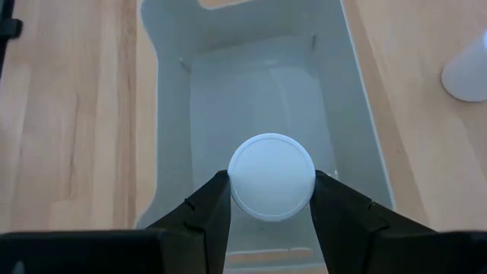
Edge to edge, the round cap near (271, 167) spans 3.3 cm.
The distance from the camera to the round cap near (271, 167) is 9.5 cm.
